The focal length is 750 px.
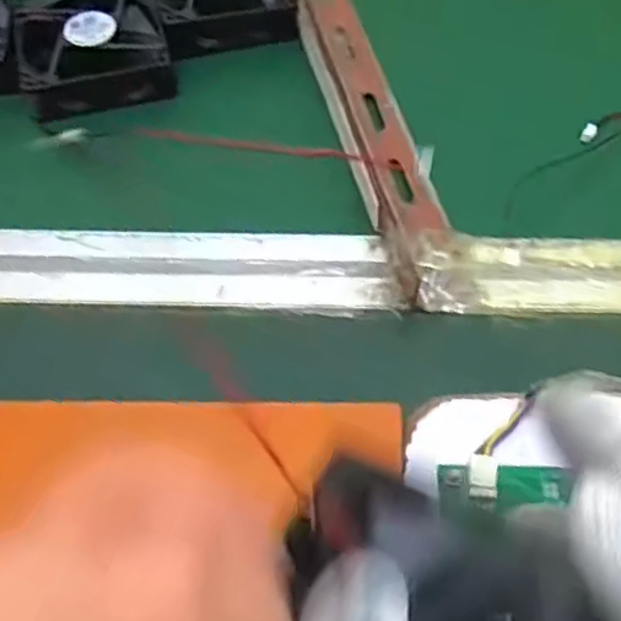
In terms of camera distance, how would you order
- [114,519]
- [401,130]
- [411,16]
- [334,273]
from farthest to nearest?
1. [411,16]
2. [401,130]
3. [334,273]
4. [114,519]

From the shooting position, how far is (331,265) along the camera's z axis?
37.3 cm

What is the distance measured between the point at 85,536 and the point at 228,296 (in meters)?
0.21

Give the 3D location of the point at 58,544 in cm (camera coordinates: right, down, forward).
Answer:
(-5.4, 5.0, 16.8)

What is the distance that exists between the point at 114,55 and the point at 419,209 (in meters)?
0.20

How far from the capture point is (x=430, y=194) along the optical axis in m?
0.39

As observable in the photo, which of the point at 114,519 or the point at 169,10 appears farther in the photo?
the point at 169,10

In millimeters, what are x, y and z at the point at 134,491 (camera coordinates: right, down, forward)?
(-39, 40, 173)

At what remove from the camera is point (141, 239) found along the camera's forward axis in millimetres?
386

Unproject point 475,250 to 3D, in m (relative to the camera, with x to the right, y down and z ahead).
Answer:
(0.083, -0.030, 0.374)

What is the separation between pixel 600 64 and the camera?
532 millimetres

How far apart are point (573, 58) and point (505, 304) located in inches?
10.77

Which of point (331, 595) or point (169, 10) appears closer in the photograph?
point (331, 595)

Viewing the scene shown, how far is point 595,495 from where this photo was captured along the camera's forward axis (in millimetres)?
141

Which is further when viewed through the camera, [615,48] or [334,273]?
[615,48]

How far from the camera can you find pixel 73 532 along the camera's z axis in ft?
0.56

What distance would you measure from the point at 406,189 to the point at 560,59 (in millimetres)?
228

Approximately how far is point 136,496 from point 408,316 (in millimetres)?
214

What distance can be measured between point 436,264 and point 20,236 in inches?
8.06

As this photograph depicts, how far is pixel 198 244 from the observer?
0.38 metres

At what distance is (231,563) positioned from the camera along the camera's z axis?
0.16 meters

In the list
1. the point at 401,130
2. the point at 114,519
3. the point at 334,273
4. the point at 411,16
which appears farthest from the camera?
the point at 411,16

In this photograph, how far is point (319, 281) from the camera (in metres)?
0.37
